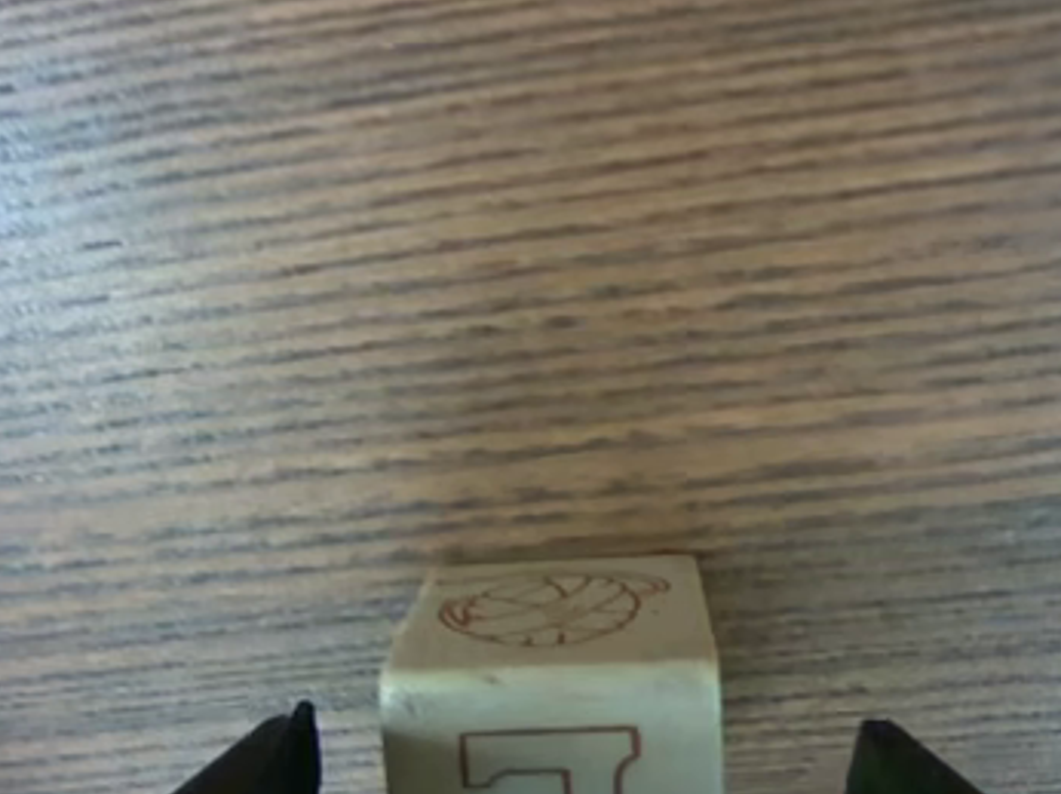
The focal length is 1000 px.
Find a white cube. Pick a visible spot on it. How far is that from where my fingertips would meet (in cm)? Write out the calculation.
Where the fingertips would meet: at (580, 767), depth: about 9.5 cm
White cube: at (553, 675), depth: about 8.6 cm
Ahead = object depth - fingertip depth = 8.6 - 9.5 = -0.9 cm
Right of the fingertips: about -0.2 cm
Down from the fingertips: about -1.1 cm
Distance = sqrt(ahead^2 + right^2 + down^2) = sqrt((-0.9)^2 + (-0.2)^2 + (-1.1)^2) = 1.4 cm
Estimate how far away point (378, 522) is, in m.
0.115
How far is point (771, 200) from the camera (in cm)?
10.8
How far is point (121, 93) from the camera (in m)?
0.108
